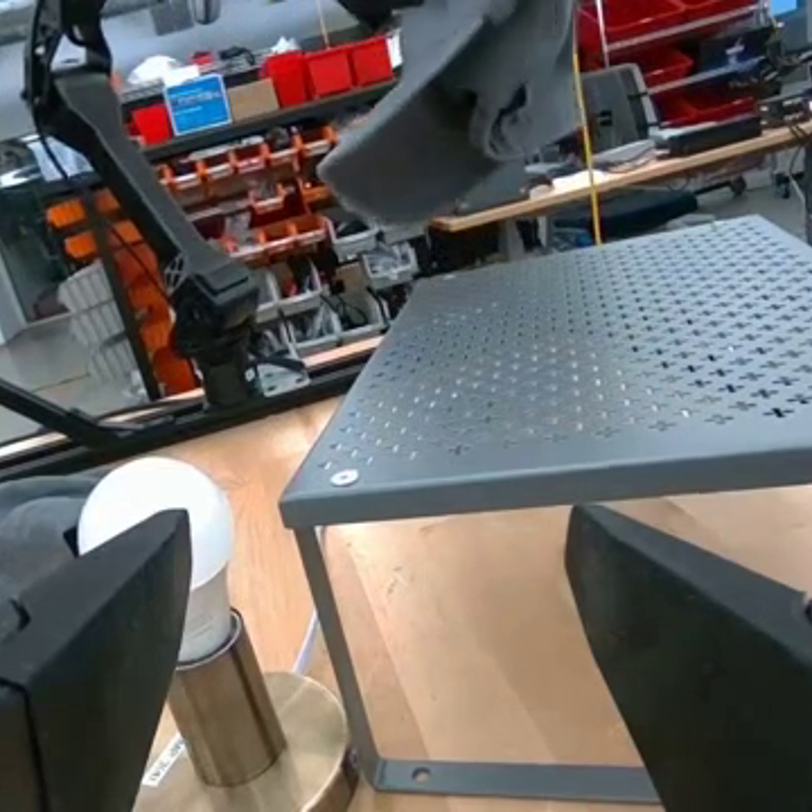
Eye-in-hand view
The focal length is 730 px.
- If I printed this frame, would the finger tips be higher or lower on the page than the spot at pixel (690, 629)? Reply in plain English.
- The finger tips are higher in the frame.
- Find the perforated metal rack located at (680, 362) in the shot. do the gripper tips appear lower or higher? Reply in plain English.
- In the shot, the gripper tips appear lower than the perforated metal rack located at (680, 362).
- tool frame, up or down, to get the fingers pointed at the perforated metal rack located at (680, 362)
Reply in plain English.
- In the end effector's frame, the vertical direction toward the perforated metal rack located at (680, 362) is down.
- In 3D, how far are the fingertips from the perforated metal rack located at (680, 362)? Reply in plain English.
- The gap between the jaw tips and the perforated metal rack is about 20.8cm.
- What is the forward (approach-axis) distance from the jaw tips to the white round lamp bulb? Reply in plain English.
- The approach depth from the fingertips to the white round lamp bulb is about 15.1cm.
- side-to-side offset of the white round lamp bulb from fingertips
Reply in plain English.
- Measured sideways from the fingers, the position of the white round lamp bulb is 6.6cm left.
